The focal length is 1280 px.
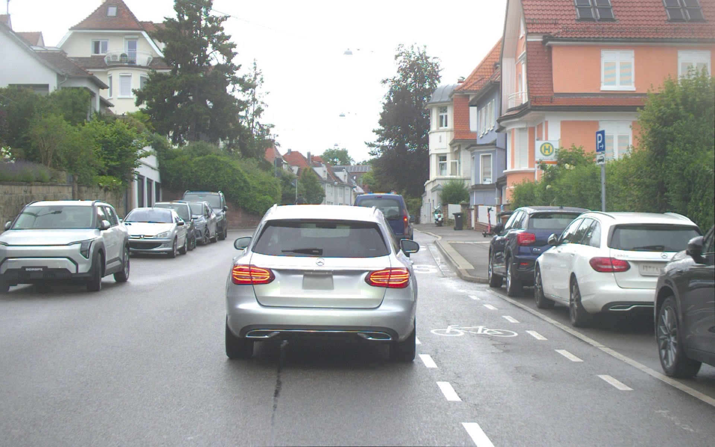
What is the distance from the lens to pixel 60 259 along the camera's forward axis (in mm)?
21476

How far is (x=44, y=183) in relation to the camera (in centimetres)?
3715

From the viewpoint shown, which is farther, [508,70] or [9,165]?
[508,70]

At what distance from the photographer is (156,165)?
2389 inches

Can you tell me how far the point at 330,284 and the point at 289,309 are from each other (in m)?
2.33

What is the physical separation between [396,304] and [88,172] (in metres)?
35.7

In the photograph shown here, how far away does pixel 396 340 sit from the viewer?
1074cm

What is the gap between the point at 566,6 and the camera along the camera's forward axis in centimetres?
5665

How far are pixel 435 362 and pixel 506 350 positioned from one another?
1.43 metres

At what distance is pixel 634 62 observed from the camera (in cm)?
5492

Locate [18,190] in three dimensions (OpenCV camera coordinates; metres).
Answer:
(-8.97, -0.75, 34.04)

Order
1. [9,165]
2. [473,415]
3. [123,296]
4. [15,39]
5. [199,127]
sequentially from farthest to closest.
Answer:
[199,127] > [15,39] > [9,165] > [123,296] > [473,415]

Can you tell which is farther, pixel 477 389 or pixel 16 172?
pixel 16 172

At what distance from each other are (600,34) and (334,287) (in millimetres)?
46186

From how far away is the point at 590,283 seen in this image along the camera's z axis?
15.6 meters

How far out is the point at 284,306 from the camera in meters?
10.8

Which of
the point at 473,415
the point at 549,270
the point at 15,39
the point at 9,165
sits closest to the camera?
the point at 473,415

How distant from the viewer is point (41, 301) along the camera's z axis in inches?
767

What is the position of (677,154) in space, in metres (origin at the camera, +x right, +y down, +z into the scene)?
(6.39, -1.26, 25.27)

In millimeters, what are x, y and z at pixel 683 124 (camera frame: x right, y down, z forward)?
(6427, -1825, 24953)

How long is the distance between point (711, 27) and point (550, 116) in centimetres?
790

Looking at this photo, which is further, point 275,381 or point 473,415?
point 275,381

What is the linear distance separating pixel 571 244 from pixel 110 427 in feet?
34.1
